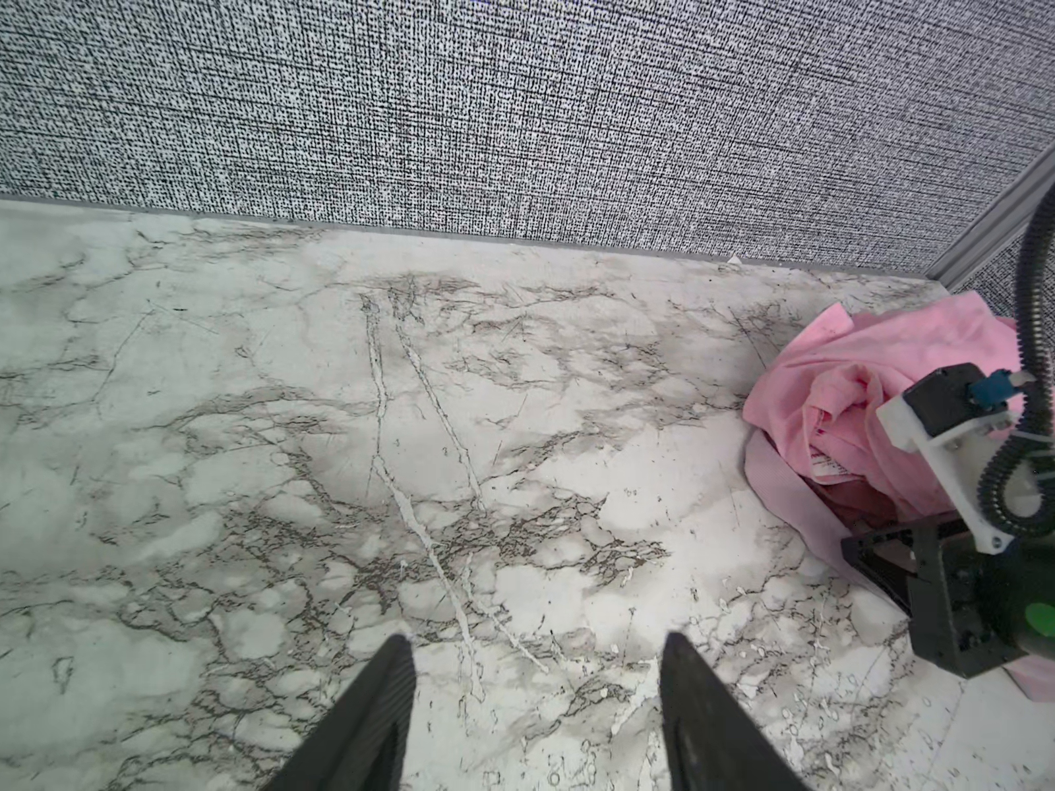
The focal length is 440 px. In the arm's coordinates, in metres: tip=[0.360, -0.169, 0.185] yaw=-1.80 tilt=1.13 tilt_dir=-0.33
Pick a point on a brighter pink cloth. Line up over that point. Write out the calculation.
Brighter pink cloth: at (851, 360)
Going straight down, the gripper lands at: (456, 726)
Error right in the image ≈ 0.263 m
Error up in the image ≈ 0.205 m
Image right, in the arm's axes = (cos(yaw), sin(yaw)) = (cos(-1.80), sin(-1.80)) = (-0.227, -0.974)
Image up, in the arm's axes = (-sin(yaw), cos(yaw)) = (0.974, -0.227)
Move = error right × image right + error up × image up = 0.263 × (-0.227, -0.974) + 0.205 × (0.974, -0.227) = (0.140, -0.303) m
Target = tip + move = (0.360, -0.169) + (0.140, -0.303) = (0.500, -0.472) m
Length of the move = √(0.140² + (-0.303)²) = 0.334 m
Lined up before the move (within 0.02 m)? 0.334 ≥ 0.02, so no
